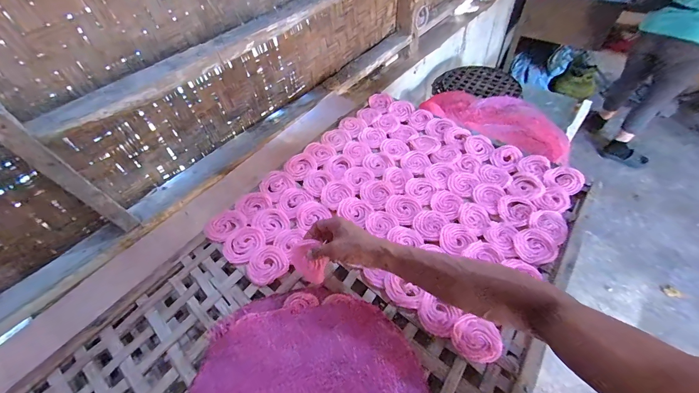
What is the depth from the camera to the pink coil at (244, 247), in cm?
60.0
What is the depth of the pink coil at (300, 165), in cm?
72.3
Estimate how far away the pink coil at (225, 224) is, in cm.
62.2
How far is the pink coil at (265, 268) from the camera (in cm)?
56.4
